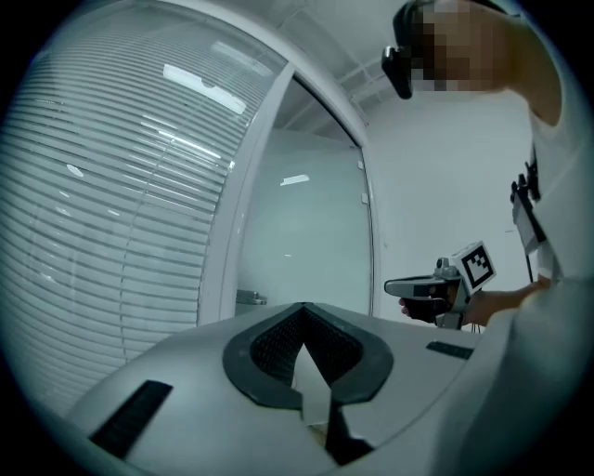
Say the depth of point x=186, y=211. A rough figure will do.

22 centimetres

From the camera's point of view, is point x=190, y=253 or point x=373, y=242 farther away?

point x=373, y=242

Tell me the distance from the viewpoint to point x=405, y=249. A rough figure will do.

90 centimetres

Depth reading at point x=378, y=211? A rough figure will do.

102 centimetres

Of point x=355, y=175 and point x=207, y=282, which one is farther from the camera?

point x=355, y=175

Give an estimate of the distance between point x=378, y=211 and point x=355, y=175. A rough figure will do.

34 centimetres

